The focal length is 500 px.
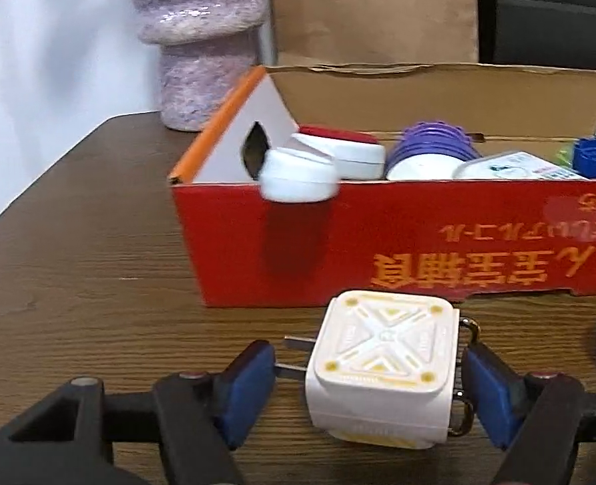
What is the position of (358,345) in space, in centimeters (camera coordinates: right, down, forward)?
(1.7, 3.0, 14.2)

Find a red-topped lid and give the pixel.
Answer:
[337,134]

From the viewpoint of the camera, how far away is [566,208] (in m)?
0.197

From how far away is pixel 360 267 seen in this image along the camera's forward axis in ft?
0.743

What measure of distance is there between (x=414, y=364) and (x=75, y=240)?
27.4cm

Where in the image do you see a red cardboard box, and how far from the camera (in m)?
[479,236], 0.210 m

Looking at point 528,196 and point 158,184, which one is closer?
point 528,196

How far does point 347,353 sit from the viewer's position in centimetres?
13.9

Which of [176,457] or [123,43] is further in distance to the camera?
[123,43]

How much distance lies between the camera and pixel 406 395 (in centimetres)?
12.7

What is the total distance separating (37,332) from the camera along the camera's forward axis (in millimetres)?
248

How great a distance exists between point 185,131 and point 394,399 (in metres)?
0.422

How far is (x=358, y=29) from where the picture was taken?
0.452 meters

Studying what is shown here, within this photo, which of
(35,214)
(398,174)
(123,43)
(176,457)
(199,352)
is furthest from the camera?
(123,43)

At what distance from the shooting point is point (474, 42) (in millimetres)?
433

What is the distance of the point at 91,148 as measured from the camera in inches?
19.04

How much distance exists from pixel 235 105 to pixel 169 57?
0.193 m

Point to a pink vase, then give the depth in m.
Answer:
(195, 3), 0.407 m

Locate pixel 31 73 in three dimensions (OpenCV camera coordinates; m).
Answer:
(-0.375, -0.225, 0.588)

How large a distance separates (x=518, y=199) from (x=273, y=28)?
1.369ft

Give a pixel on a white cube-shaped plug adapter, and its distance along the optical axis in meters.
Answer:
[382,371], 0.133 meters
